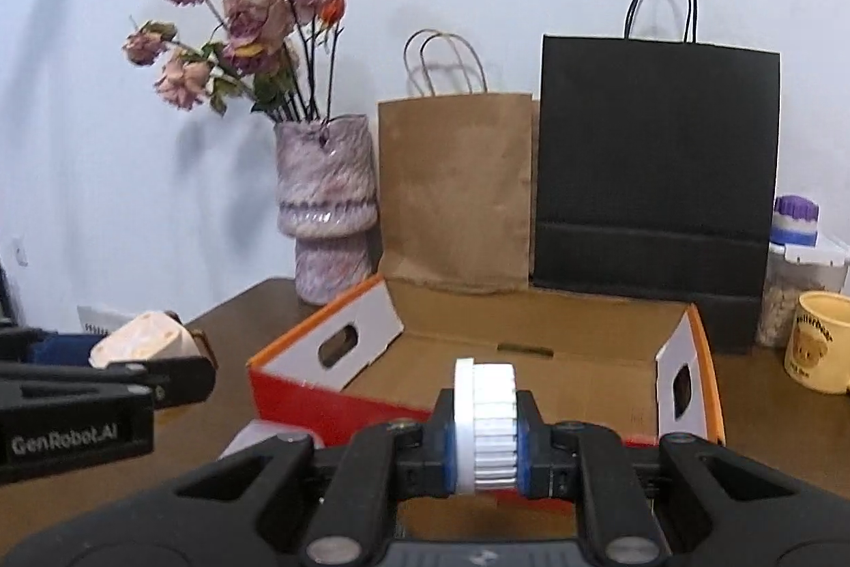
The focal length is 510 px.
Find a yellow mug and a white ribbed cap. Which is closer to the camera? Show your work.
Yellow mug: at (833, 351), depth ≈ 41.4 cm
White ribbed cap: at (484, 424), depth ≈ 11.0 cm
Compare the depths: 11.0 < 41.4
Closer to the camera: white ribbed cap
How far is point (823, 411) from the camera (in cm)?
39.8
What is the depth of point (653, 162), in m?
0.498
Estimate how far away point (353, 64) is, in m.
0.662
